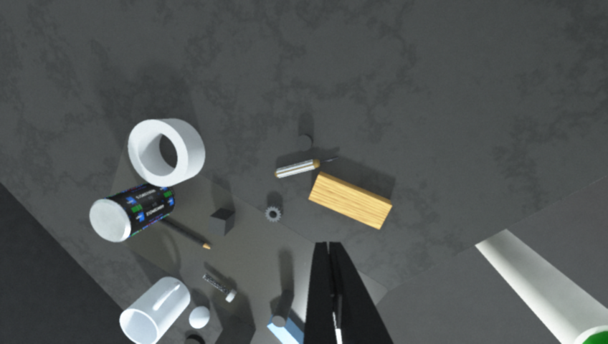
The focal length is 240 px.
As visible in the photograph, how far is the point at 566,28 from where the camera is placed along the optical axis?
302 millimetres

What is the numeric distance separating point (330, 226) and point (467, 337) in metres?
1.168

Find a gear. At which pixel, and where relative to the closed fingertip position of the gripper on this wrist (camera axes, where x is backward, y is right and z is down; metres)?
(272, 215), offset (-0.322, -0.069, 0.038)

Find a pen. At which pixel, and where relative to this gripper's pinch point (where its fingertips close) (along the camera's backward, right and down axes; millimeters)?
(183,233), offset (-369, -251, 82)

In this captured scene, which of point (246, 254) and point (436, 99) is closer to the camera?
point (436, 99)

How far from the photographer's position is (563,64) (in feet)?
1.021

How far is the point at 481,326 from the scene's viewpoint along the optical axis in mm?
1076

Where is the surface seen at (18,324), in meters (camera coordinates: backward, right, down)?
(-0.601, -0.705, 0.376)

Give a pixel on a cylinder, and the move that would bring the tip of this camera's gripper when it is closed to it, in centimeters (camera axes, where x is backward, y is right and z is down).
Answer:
[282,309], offset (-31.7, -4.9, 20.5)

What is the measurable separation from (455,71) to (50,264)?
1.103 metres

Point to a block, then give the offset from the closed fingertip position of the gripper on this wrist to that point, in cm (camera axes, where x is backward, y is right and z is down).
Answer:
(350,200), offset (-27.0, 6.2, 0.5)

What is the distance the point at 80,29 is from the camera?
1.405 ft

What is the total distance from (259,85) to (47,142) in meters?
0.482

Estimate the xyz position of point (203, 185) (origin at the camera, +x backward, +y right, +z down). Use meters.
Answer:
(-0.459, -0.190, 0.025)

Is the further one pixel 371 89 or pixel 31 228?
pixel 31 228

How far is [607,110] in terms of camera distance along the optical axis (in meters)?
0.314

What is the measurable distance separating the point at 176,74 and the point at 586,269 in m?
1.500

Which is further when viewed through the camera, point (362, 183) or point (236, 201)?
point (236, 201)

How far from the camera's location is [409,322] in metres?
1.140

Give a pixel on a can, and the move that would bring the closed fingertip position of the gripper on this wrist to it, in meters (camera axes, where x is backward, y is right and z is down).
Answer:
(131, 211), offset (-0.268, -0.283, 0.022)

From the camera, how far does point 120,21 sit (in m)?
0.410

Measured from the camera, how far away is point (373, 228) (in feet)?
1.363

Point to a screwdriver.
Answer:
(300,167)
